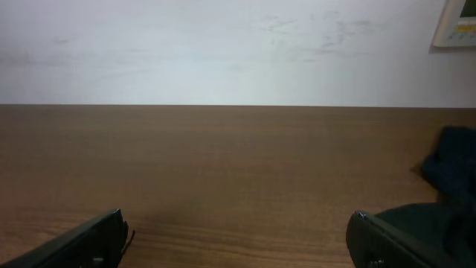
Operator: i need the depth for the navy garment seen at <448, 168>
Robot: 345 mm
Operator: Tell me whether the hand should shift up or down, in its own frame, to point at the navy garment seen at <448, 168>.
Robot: down
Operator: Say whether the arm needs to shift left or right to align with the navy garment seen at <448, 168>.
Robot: right
